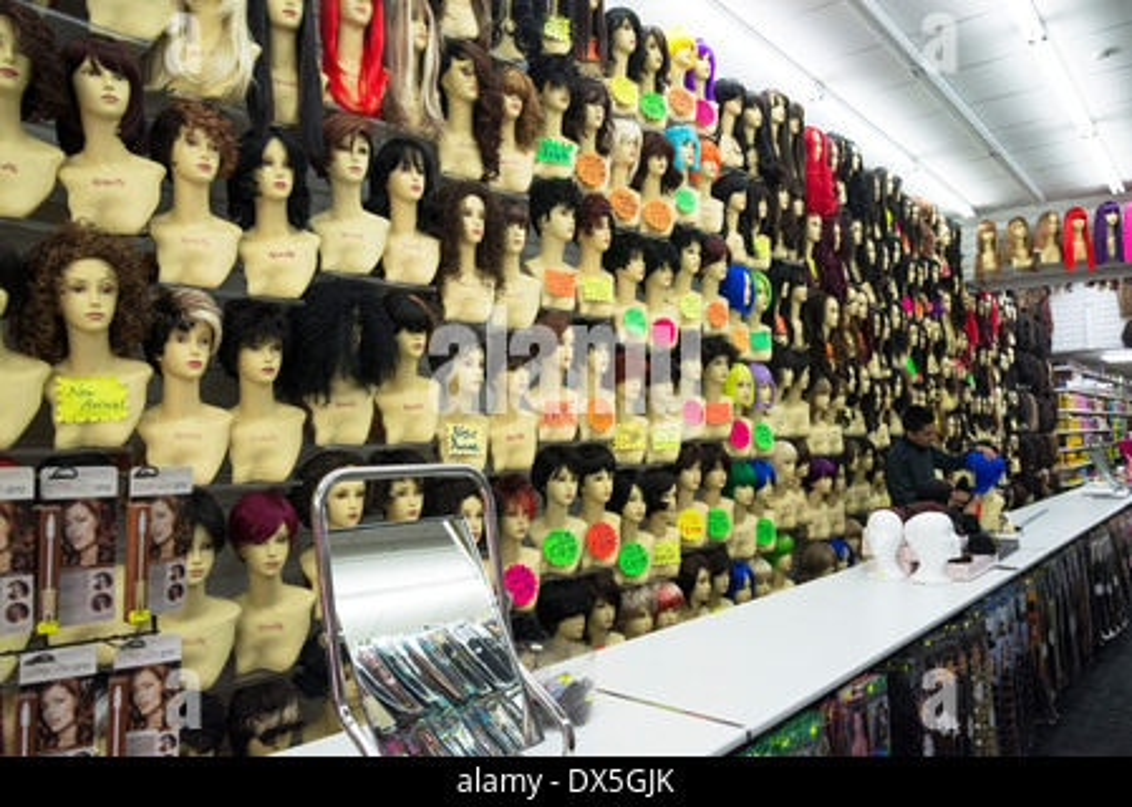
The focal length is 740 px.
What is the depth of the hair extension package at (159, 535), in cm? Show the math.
Opposite edges: (161, 466), (156, 615)
Physical size: about 35.8 cm
Size in pixels = sqrt((161 - 156)^2 + (615 - 466)^2) = 149 px
Distance = focal length * physical size / size in pixels = 740 * 35.8 / 149 = 177.8 cm
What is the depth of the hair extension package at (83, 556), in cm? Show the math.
Opposite edges: (77, 463), (77, 627)
Physical size: about 36.4 cm
Size in pixels = 627 - 463 = 164 px
Distance = focal length * physical size / size in pixels = 740 * 36.4 / 164 = 164.2 cm
